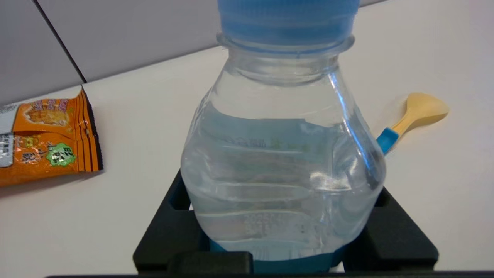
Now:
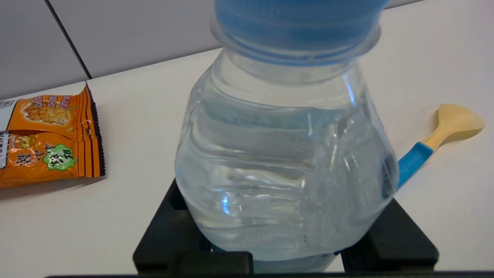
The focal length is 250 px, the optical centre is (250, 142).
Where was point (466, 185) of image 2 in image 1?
[429, 164]
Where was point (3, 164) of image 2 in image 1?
[10, 162]
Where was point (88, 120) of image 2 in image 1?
[85, 121]
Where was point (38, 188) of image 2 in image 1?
[42, 184]
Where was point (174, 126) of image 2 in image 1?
[165, 124]
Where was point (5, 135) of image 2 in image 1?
[10, 136]
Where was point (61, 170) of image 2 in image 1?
[63, 166]
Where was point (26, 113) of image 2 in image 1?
[28, 116]
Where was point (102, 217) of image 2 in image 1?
[101, 207]
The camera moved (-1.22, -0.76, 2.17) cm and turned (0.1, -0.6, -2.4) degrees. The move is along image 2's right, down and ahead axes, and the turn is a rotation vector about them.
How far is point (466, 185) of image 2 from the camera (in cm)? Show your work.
Same point in image 1: (429, 164)
Lens distortion: small
Corrected for the turn = (429, 164) rotated by (-0.1, 0.6, 2.4) degrees = (432, 172)
Parallax in x = 432 - 466 = -34 px
Pixels from centre = 432 - 250 = 182 px
Depth = (focal length * move right - pixels from centre * move ahead) / parallax = (250 * (-1.22) - 182 * 2.17) / (-34) = (-305 - 394.94) / (-34) = -699.94 / (-34) = 20.6 cm
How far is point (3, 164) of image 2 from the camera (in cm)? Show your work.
Same point in image 1: (10, 162)
Lens distortion: small
Corrected for the turn = (10, 162) rotated by (-0.1, 0.6, 2.4) degrees = (14, 152)
Parallax in y = 152 - 164 = -12 px
Pixels from centre = 152 - 142 = 10 px
Depth = (focal length * move down - pixels from centre * move ahead) / parallax = (250 * (-0.76) - 10 * 2.17) / (-12) = (-190 - 21.7) / (-12) = -211.7 / (-12) = 17.6 cm
